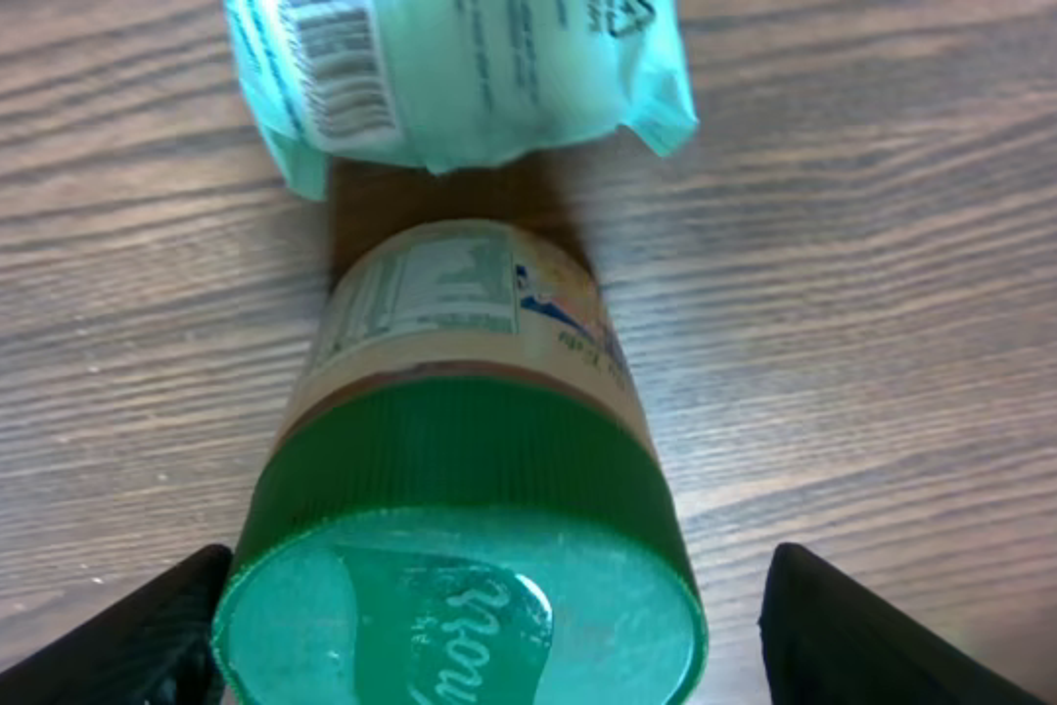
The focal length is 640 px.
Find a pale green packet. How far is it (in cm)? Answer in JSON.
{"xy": [453, 81], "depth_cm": 10.5}
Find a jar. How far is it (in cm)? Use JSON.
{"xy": [453, 373], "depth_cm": 8.6}
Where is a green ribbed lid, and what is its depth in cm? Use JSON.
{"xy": [460, 590], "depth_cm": 7.7}
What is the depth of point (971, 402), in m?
0.167
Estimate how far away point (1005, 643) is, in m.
0.227
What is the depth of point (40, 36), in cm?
11.8
